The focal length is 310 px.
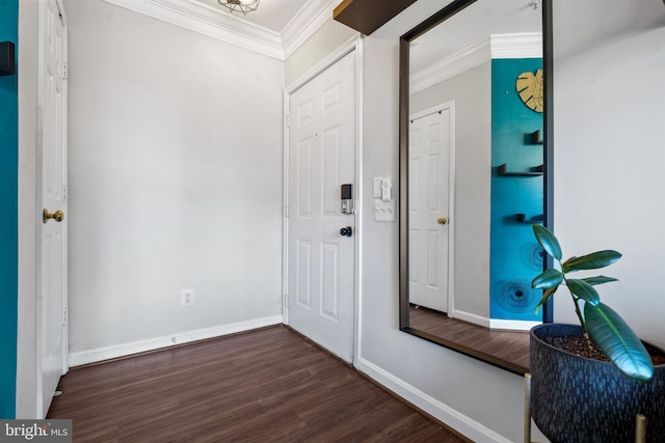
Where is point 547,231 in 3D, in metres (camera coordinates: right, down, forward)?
(0.58, 0.03, 0.84)

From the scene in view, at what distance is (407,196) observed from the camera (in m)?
1.69

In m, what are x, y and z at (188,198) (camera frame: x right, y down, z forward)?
(-1.13, -0.18, 2.43)

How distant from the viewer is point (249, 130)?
2.71 m

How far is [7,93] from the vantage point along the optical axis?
89cm

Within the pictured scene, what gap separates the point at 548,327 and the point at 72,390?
2.39 metres

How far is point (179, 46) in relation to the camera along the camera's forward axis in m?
2.38

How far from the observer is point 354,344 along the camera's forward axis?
6.77 feet

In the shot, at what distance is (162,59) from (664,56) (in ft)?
9.04

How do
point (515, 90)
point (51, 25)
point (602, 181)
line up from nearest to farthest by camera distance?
1. point (602, 181)
2. point (515, 90)
3. point (51, 25)

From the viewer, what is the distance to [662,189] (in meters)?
0.90

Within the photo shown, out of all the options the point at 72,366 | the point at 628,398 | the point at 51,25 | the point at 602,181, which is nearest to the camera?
the point at 628,398

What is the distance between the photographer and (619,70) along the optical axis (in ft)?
3.20

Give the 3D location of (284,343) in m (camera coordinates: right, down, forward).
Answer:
(-0.38, 0.97, 2.44)

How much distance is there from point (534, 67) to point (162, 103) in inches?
92.9

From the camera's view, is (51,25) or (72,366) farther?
(72,366)

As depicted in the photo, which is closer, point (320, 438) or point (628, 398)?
point (628, 398)

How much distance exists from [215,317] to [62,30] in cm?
218

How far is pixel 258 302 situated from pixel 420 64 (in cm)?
224

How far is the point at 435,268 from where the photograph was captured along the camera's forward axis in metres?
1.57

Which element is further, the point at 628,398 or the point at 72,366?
the point at 72,366

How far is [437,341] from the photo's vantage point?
1.52 meters

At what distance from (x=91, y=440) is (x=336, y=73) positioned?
8.22ft
